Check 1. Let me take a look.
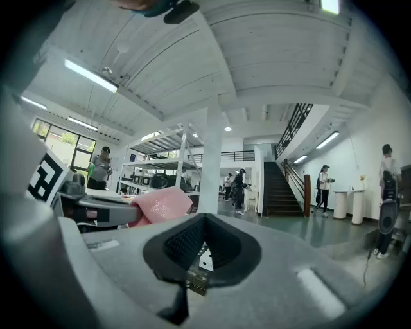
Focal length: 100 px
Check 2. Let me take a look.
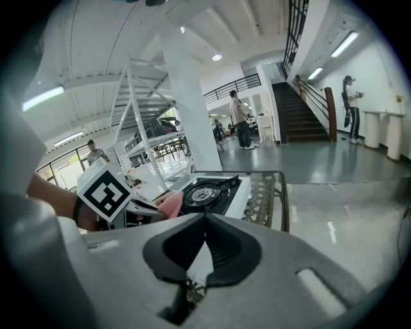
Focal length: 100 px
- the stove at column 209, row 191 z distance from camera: 32 cm
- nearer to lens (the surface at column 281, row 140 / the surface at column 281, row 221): the surface at column 281, row 221
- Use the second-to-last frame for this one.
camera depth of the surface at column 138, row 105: 169 cm
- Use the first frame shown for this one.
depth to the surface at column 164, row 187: 139 cm
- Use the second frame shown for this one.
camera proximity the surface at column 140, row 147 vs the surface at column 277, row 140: the surface at column 140, row 147
